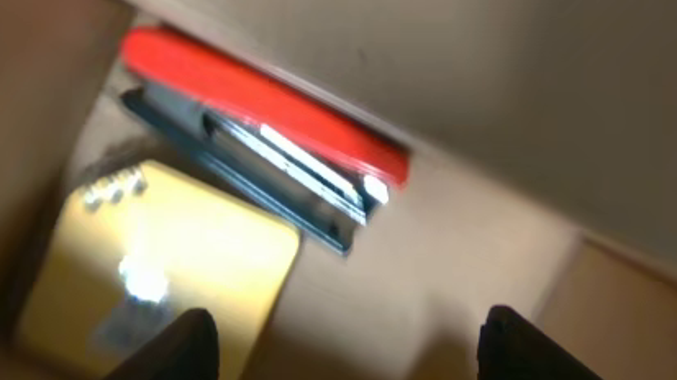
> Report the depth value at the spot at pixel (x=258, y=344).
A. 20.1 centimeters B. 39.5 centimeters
A
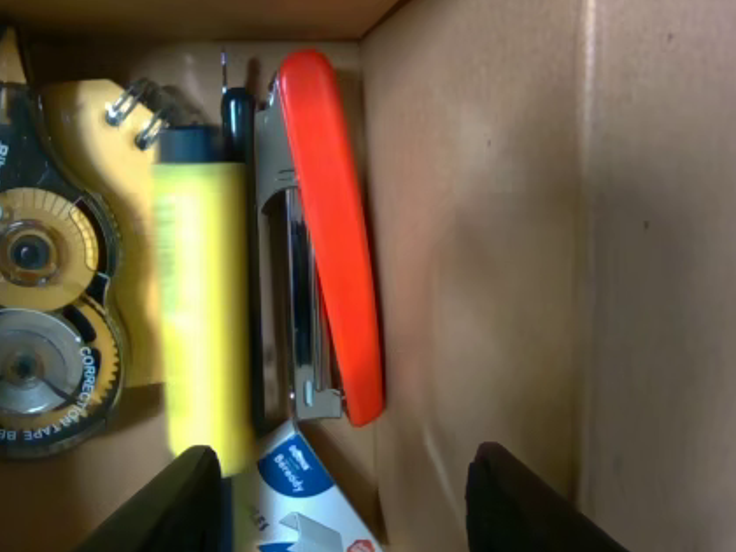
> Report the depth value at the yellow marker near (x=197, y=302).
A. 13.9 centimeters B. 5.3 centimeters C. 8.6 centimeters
A
